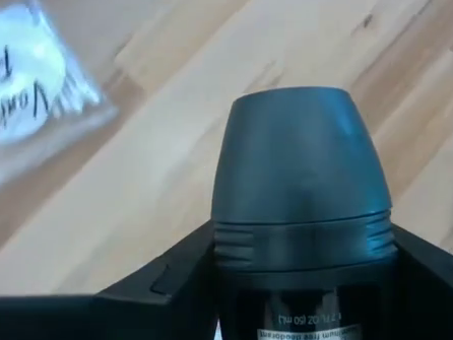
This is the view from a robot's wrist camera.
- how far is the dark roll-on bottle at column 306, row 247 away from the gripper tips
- roughly 3.7cm
